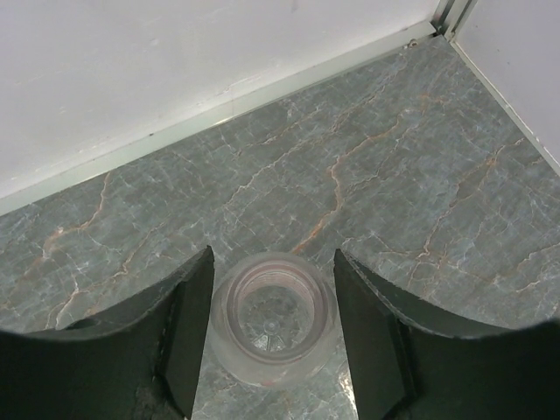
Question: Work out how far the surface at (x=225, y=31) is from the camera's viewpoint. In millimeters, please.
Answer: 319 mm

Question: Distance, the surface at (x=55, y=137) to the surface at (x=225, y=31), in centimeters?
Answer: 19.7 cm

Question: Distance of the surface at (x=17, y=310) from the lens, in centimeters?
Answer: 31.8 cm

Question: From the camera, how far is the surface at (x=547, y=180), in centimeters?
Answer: 34.7 cm

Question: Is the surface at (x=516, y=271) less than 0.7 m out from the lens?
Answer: yes

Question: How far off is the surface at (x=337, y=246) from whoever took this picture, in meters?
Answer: 0.330 m

